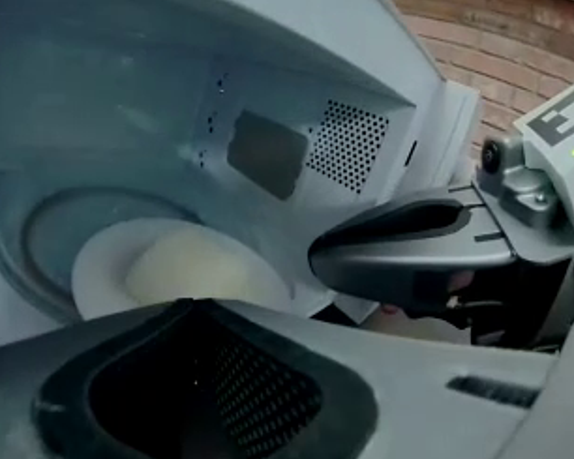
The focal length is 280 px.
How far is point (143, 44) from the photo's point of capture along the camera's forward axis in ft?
0.782

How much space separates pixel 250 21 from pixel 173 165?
1.032 feet

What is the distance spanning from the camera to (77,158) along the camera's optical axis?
258mm

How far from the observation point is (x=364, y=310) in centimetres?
30.9

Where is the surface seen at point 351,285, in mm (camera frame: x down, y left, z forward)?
(31, -36, 167)

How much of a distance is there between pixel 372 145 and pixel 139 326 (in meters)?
0.210

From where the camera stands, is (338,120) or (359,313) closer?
(338,120)

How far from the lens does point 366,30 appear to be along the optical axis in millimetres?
103

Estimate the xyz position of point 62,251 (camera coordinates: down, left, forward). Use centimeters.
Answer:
(2.5, 16.1, 16.9)

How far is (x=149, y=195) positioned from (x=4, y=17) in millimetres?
236

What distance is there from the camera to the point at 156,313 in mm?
94

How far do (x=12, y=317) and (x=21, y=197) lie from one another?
0.434 feet

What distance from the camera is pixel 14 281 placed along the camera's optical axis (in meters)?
0.128

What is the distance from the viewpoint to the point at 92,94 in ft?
0.778

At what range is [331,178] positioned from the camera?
257 millimetres

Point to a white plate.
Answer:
(177,265)

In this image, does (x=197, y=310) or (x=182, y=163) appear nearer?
(x=197, y=310)

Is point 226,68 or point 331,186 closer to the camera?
point 331,186

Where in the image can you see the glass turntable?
(45,236)
